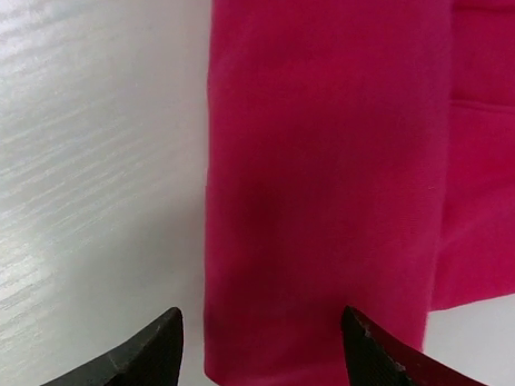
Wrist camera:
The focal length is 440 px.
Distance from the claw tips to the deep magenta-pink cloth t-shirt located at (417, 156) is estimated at 7.9 centimetres.
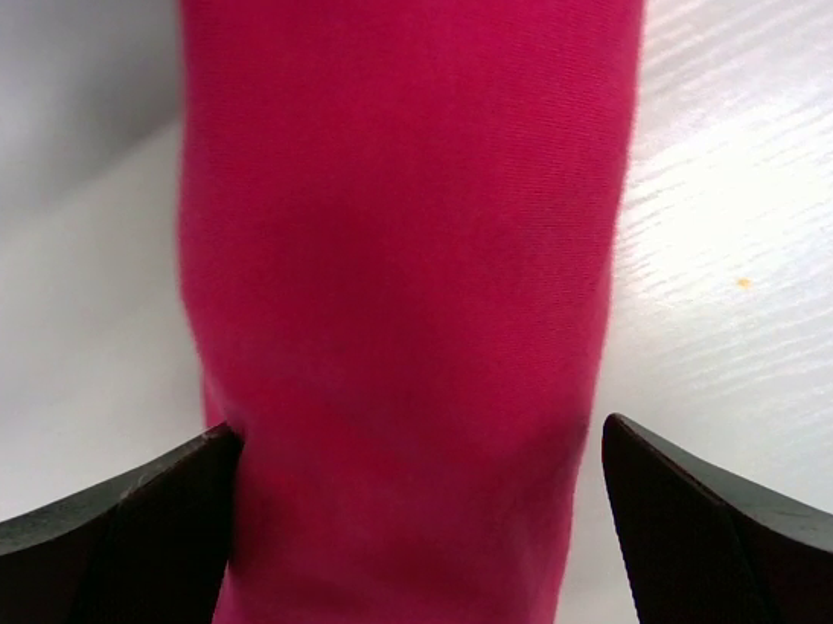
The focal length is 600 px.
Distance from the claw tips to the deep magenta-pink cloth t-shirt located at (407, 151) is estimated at 6.7 centimetres.
